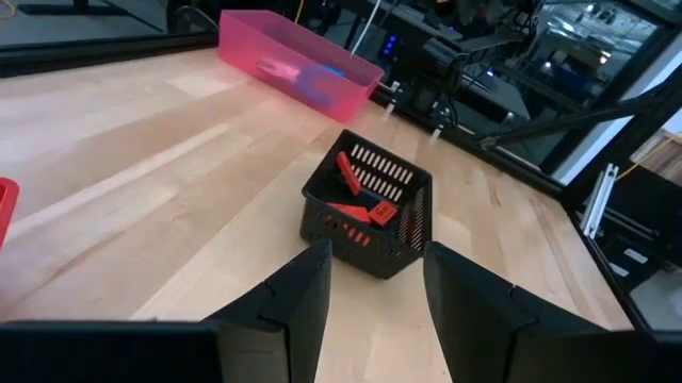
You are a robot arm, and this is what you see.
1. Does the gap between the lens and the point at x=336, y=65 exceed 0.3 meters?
Yes
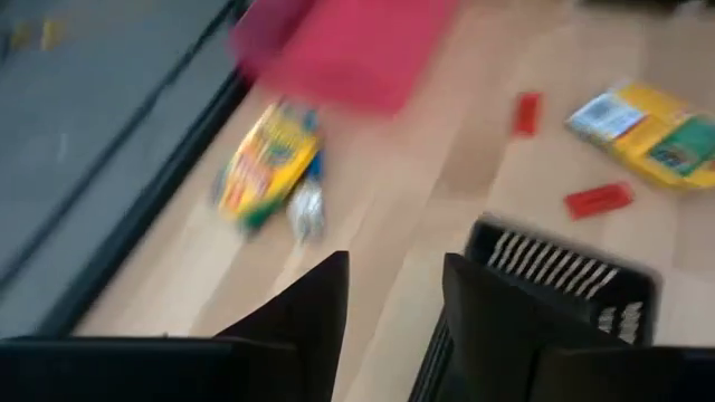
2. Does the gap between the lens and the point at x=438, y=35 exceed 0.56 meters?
No
